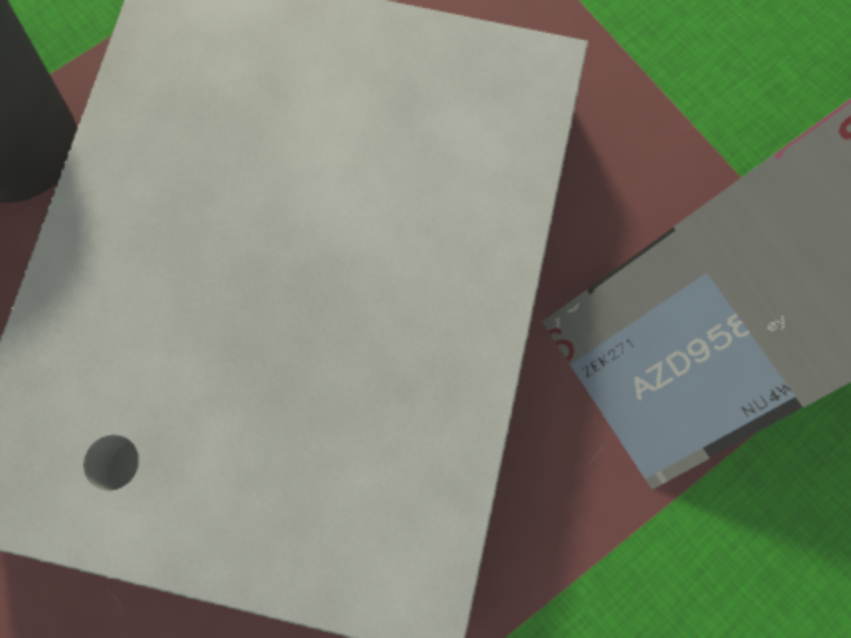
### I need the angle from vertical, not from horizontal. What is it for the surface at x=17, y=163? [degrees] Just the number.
7

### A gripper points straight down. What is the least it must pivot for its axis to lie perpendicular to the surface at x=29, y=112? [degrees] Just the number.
83

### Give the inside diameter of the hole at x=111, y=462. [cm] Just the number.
1.7

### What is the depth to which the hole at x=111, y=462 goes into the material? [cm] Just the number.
2.1

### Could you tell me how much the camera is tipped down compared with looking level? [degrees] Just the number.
76

